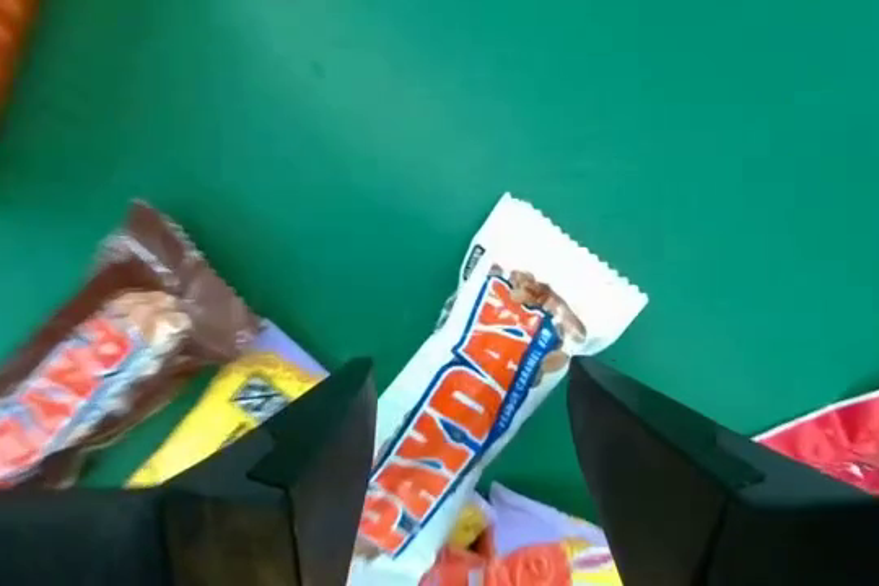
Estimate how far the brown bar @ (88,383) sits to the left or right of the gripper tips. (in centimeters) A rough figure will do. From here, 8 centimetres left.
